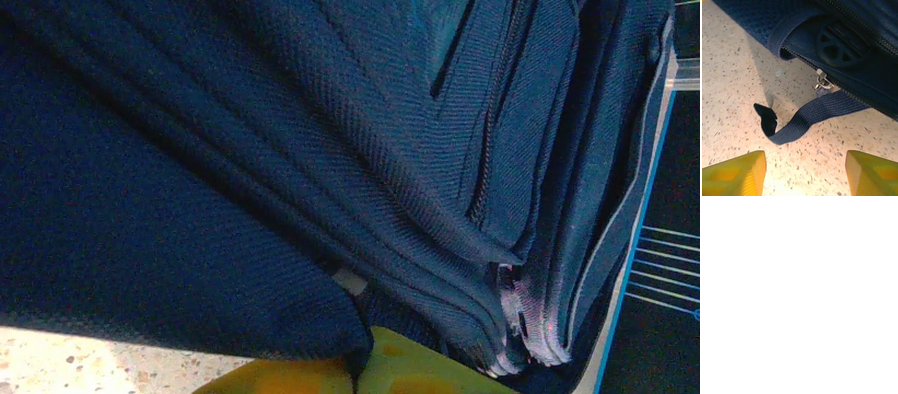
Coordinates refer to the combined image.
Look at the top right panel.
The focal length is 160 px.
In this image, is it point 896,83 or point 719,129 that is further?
point 719,129

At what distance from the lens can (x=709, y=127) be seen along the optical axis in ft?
0.64

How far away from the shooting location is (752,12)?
0.293 feet

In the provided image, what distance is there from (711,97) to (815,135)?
0.454ft

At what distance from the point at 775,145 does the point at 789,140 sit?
2.4cm

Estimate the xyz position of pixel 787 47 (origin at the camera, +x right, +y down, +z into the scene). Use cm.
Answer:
(-0.7, -2.9, 9.3)

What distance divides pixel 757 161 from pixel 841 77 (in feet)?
0.20

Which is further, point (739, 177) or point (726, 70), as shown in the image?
point (726, 70)

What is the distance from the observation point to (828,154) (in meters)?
0.16

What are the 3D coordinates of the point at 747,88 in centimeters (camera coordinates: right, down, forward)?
(-6.2, -1.1, 18.9)

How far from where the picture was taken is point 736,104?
190mm

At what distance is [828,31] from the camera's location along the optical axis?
8.8 centimetres

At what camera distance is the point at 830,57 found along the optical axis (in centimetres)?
8.6

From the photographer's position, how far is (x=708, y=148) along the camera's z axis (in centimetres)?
19.1

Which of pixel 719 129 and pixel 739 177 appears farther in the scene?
pixel 719 129

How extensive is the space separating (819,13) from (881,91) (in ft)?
0.18

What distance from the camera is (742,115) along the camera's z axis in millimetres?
186
